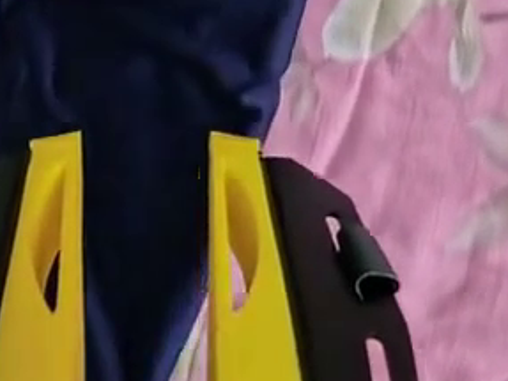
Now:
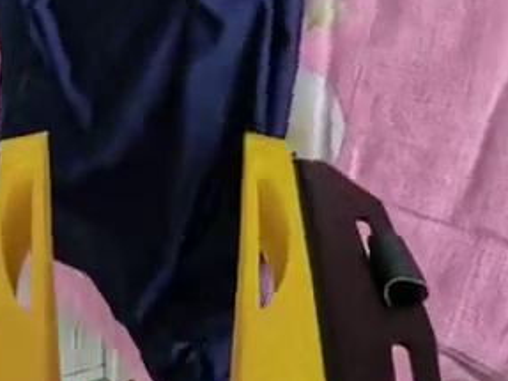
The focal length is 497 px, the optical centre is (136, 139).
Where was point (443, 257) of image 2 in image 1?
out of view
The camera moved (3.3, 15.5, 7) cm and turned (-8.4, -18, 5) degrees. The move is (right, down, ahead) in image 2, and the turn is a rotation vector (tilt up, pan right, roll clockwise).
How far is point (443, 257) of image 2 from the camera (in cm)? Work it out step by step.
Match in image 1: out of view, so can't triangulate
Estimated depth ≈ 14.3 cm
